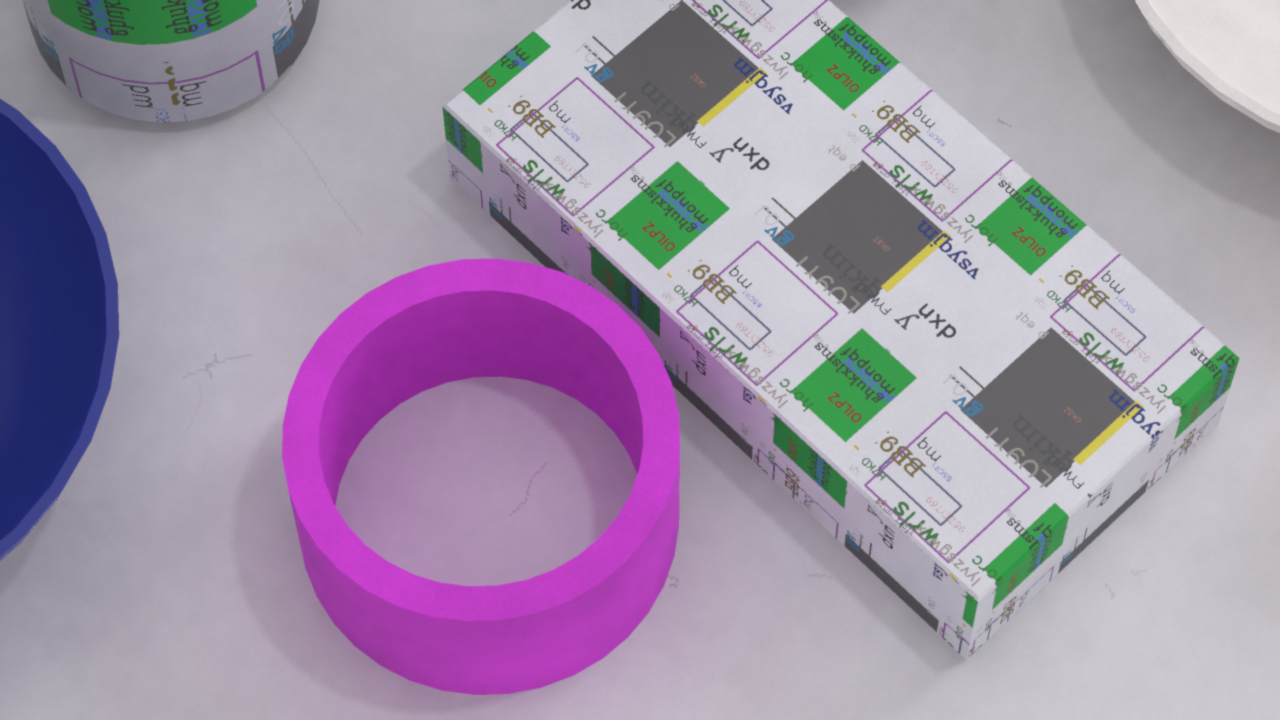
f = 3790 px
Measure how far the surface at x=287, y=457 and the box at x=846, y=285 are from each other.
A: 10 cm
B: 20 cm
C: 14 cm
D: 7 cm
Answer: C
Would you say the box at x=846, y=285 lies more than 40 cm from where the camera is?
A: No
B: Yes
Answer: B
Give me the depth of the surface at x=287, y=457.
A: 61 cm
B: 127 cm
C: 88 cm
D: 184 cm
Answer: C
